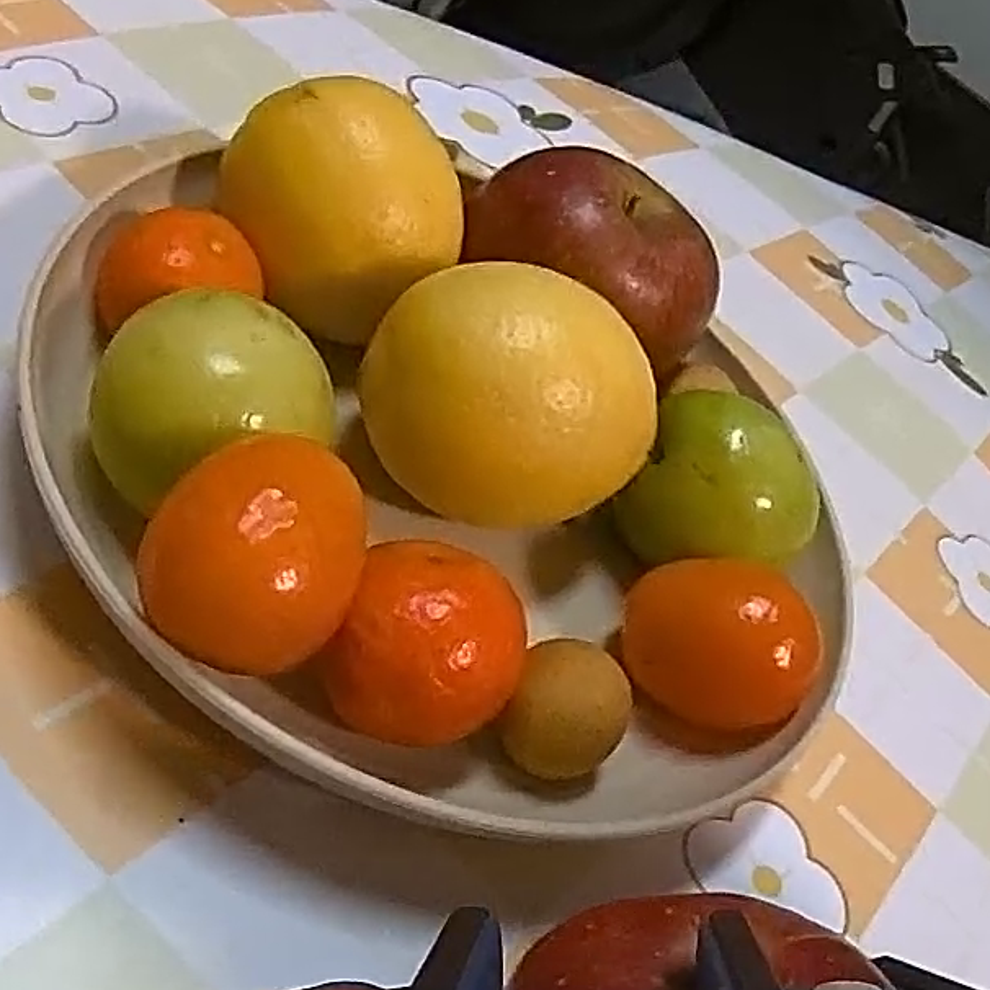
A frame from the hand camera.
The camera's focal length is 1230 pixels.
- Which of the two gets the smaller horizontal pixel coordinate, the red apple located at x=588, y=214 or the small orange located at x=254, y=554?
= the small orange
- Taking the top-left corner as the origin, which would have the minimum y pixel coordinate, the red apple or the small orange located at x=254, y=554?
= the red apple
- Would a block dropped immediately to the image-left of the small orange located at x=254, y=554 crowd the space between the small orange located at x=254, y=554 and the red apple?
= no
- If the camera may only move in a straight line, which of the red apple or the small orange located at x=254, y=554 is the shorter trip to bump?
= the small orange
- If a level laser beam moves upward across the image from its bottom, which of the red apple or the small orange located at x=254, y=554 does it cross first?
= the small orange
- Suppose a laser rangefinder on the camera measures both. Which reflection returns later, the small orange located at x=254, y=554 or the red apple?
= the red apple
